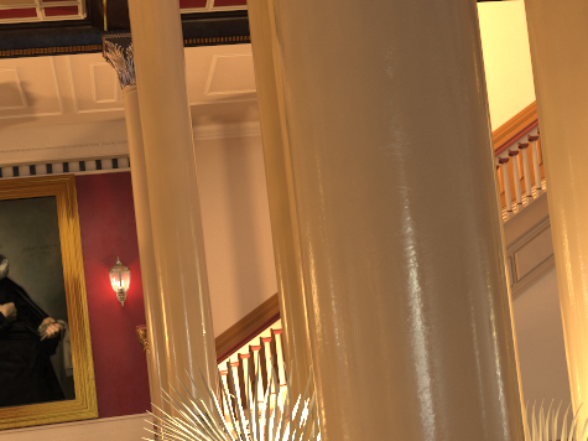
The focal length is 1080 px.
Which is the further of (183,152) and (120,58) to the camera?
(120,58)

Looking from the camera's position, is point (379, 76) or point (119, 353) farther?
point (119, 353)

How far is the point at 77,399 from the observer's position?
1484 cm

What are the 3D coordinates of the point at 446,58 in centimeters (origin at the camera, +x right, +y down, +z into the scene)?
(24, -26, 177)

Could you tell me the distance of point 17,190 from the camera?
1522cm

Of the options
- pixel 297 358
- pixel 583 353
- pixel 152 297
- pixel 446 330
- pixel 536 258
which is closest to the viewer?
pixel 446 330

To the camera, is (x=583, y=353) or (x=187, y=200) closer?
(x=583, y=353)

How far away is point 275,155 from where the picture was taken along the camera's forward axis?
7560 millimetres

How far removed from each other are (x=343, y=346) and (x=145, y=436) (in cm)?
1364

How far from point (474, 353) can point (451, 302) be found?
0.09m

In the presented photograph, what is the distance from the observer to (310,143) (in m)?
1.80

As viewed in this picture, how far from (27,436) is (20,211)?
124 inches

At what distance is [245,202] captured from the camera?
16.0 metres

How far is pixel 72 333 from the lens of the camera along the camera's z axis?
1499 centimetres

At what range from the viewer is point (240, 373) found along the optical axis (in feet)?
50.9

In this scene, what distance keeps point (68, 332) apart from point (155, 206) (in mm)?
8094

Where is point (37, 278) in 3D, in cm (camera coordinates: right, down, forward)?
(-355, 82, 1507)

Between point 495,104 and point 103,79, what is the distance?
6.44 m

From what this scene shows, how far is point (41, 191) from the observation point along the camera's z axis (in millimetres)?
15282

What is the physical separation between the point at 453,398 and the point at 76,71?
1187 centimetres

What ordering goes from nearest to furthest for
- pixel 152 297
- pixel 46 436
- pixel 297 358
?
pixel 297 358
pixel 152 297
pixel 46 436

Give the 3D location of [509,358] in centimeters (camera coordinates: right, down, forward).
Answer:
(36, 23, 174)

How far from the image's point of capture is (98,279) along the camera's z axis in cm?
1522
